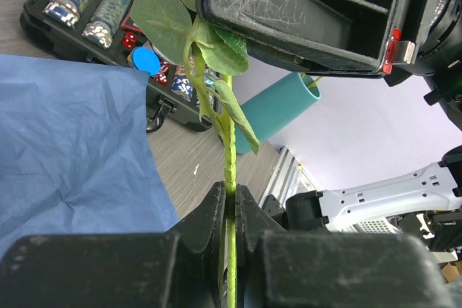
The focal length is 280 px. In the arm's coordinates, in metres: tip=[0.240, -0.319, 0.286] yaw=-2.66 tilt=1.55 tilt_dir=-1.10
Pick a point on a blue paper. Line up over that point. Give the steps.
Blue paper: pixel (60, 176)
Spot straight below the gripper: (70, 282)
Error right in the image ≈ -0.054 m
Error up in the image ≈ 0.105 m
Image right, in the arm's axes = (cos(yaw), sin(yaw)) = (cos(-2.66), sin(-2.66)) = (-0.886, -0.463)
Image up, in the arm's axes = (-sin(yaw), cos(yaw)) = (0.463, -0.886)
Move = error right × image right + error up × image up = -0.054 × (-0.886, -0.463) + 0.105 × (0.463, -0.886) = (0.096, -0.068) m
New position = tip + move = (0.240, -0.319) + (0.096, -0.068) = (0.336, -0.387) m
Length of the move = √(0.096² + (-0.068)²) = 0.118 m
Already lined up (within 0.02 m)? 0.118 ≥ 0.02, so no
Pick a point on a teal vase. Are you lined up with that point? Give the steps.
Teal vase: pixel (276, 106)
Spot straight below the gripper: (70, 282)
Error right in the image ≈ 0.217 m
Error up in the image ≈ 0.327 m
Image right, in the arm's axes = (cos(yaw), sin(yaw)) = (cos(-2.66), sin(-2.66)) = (-0.886, -0.463)
Image up, in the arm's axes = (-sin(yaw), cos(yaw)) = (0.463, -0.886)
Move = error right × image right + error up × image up = 0.217 × (-0.886, -0.463) + 0.327 × (0.463, -0.886) = (-0.041, -0.390) m
New position = tip + move = (0.240, -0.319) + (-0.041, -0.390) = (0.199, -0.709) m
Length of the move = √((-0.041)² + (-0.390)²) = 0.392 m
Lined up (within 0.02 m)? 0.392 ≥ 0.02, so no
